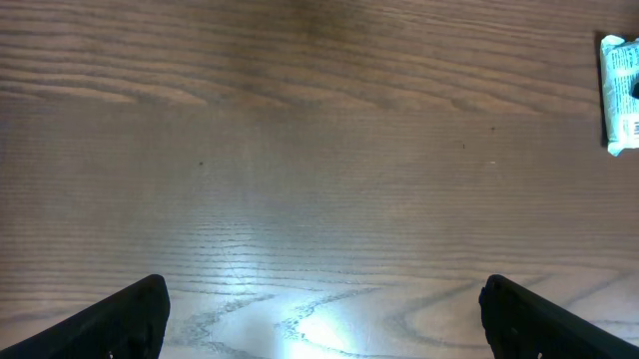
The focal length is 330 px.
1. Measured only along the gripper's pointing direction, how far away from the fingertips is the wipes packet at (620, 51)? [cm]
roughly 30.4cm
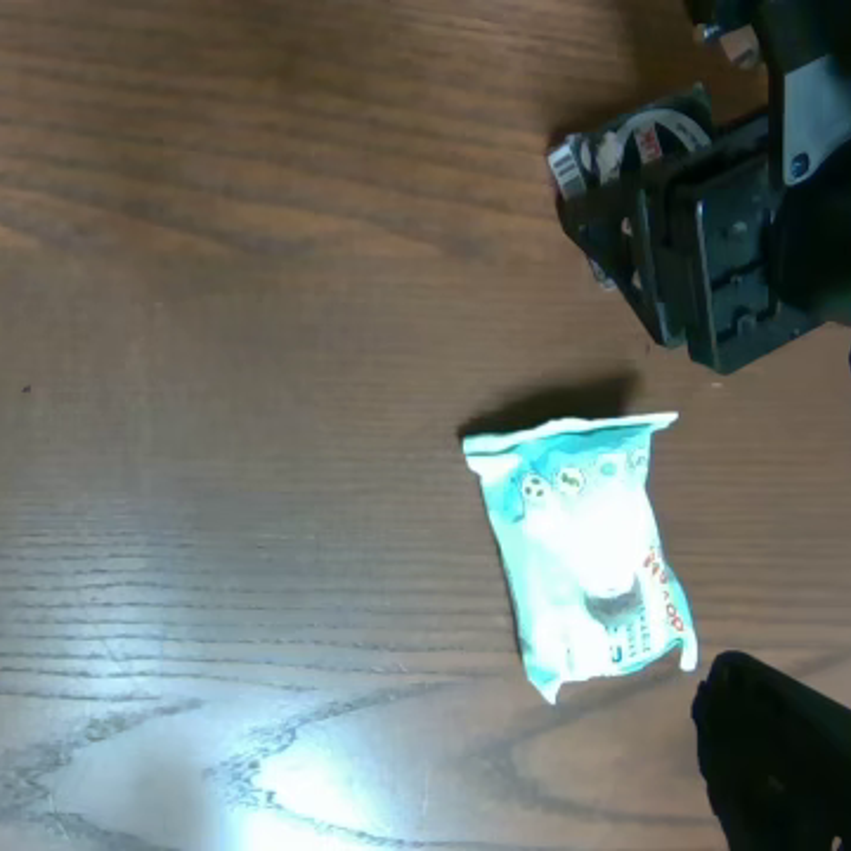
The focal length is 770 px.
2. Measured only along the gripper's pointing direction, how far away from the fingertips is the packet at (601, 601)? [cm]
roughly 18.4cm
